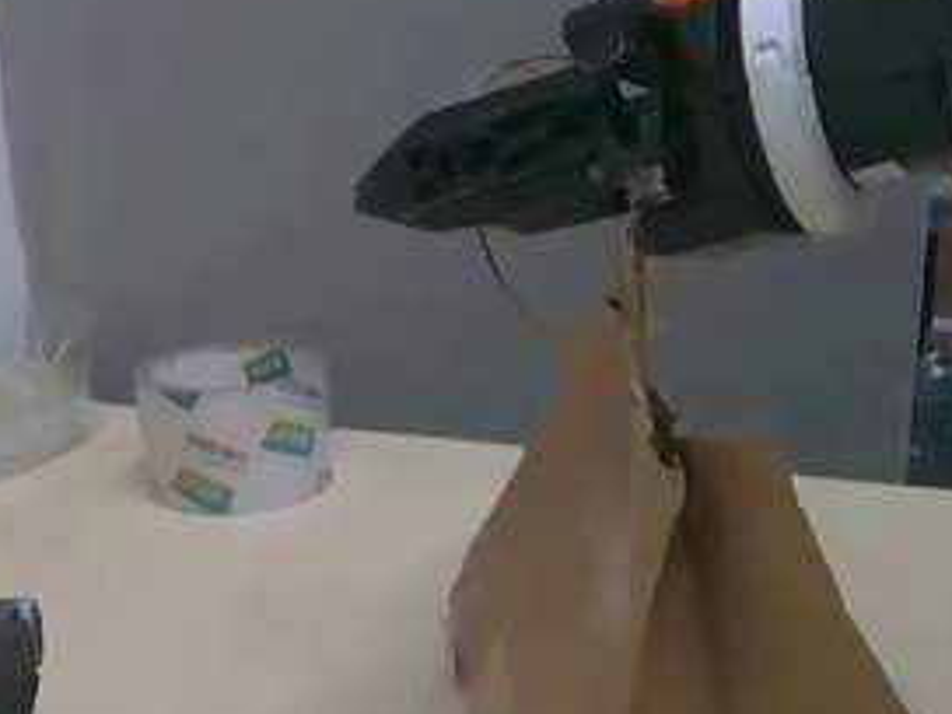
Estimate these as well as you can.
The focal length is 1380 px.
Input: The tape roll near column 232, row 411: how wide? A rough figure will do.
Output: Maybe 8cm.
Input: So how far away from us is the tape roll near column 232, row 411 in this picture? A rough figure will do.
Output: It's about 61cm away.
